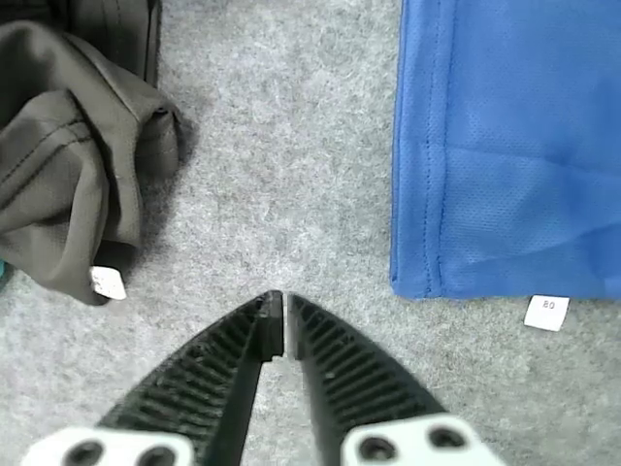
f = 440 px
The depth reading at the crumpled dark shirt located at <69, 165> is 16.7cm.
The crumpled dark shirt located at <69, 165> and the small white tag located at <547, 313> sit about 20.1cm from each other.
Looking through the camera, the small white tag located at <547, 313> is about 18.7cm away.
